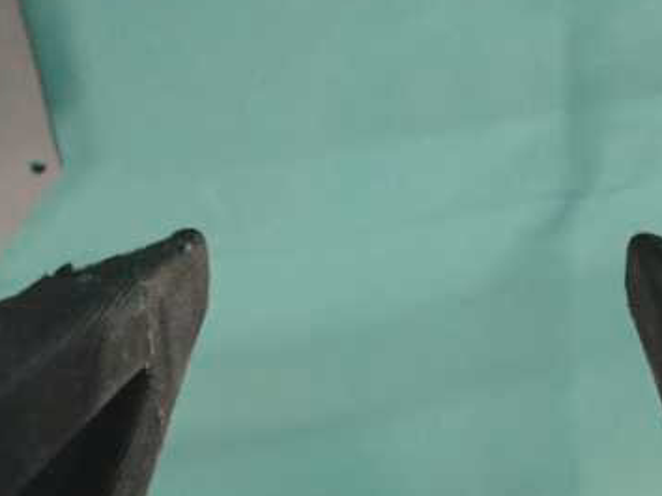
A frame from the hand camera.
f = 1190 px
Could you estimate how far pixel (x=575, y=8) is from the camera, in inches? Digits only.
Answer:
16.7
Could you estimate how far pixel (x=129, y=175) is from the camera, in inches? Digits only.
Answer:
17.0
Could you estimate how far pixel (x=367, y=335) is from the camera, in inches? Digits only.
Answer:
18.9
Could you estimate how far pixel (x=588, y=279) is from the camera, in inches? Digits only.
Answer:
19.0
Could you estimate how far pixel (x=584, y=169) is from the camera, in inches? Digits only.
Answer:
18.0
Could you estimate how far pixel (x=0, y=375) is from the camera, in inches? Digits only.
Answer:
4.2
